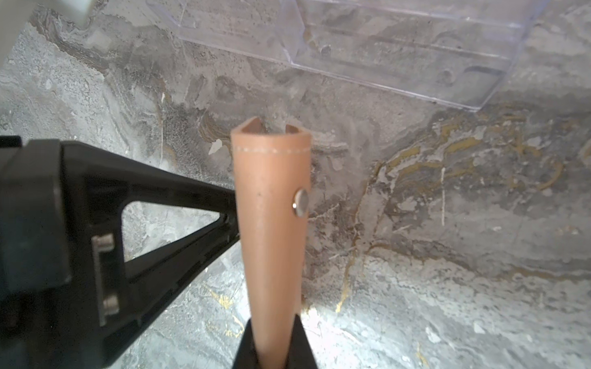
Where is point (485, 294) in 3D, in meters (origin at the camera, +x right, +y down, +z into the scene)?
(0.085, 0.047, 0.134)

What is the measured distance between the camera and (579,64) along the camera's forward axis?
12.3cm

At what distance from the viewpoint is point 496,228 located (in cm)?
13.3

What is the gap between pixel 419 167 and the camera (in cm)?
14.2

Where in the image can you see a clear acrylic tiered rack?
(385, 21)

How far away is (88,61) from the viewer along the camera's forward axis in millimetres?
228

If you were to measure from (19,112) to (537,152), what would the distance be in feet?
1.418

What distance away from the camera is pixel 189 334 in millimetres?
188

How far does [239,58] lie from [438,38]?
0.114 meters

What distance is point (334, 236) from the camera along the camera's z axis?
15.5 cm

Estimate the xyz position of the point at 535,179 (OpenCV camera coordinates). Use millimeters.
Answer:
(103, -2, 128)

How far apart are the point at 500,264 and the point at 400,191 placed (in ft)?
0.165

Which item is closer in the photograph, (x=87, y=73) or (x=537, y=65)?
(x=537, y=65)

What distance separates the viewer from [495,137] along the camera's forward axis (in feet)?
0.435

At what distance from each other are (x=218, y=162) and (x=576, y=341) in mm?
191

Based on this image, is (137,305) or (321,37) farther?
(321,37)

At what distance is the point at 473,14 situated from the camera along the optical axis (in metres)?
0.135

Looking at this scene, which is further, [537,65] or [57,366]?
[537,65]
